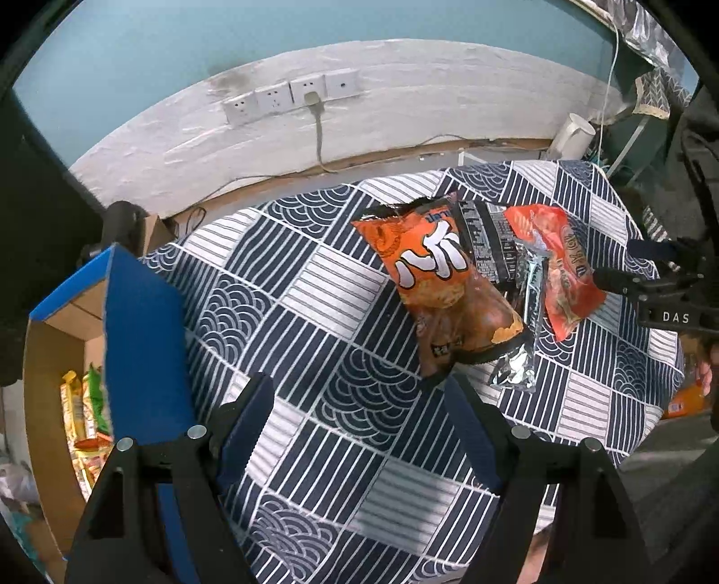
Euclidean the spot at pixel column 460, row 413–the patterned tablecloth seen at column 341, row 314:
14.6 centimetres.
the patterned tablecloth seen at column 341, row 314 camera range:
22.5 centimetres.
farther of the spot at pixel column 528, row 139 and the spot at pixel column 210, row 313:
The spot at pixel column 528, row 139.
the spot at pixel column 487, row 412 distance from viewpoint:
7.9 centimetres.
